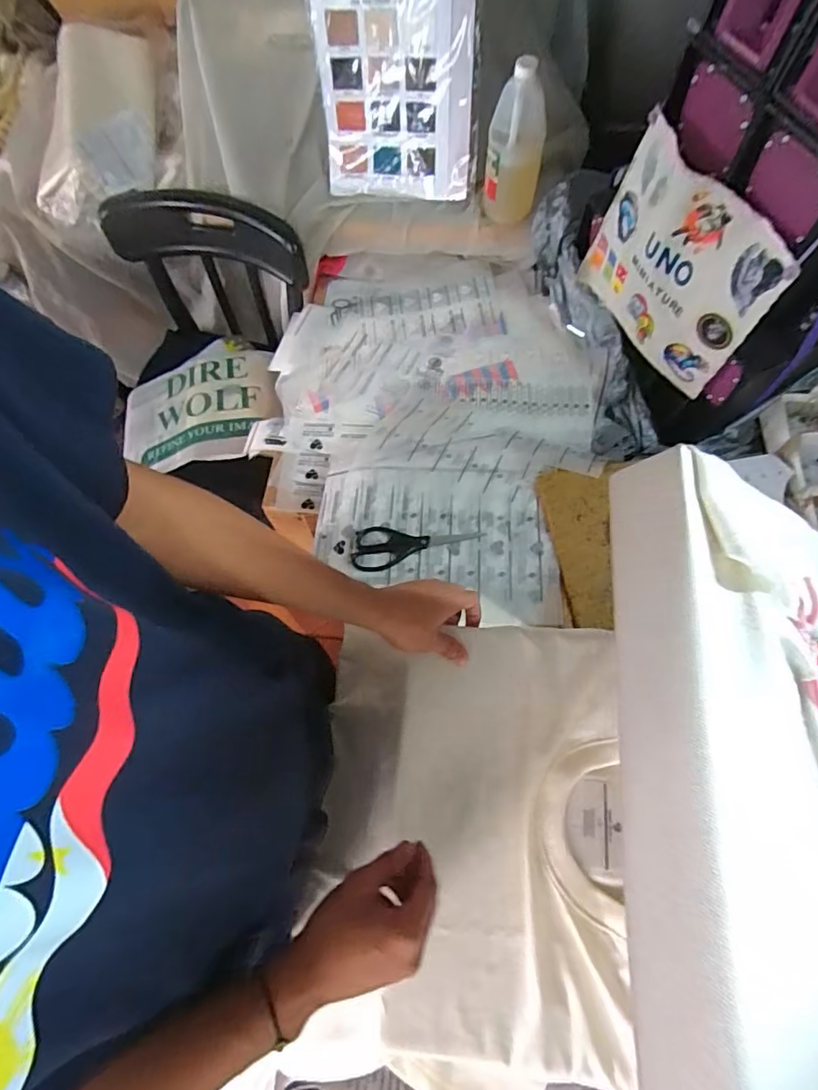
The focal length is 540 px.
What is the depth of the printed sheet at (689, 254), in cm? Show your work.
Edges: (656, 109), (694, 398)
True size ≈ 40.5 cm
Size in the image = √((694 − 656)² + (398 − 109)²) = 291 px
Distance from the camera = focal length × true size ÷ size in the image = 540 × 40.5 ÷ 291 = 75.2 cm
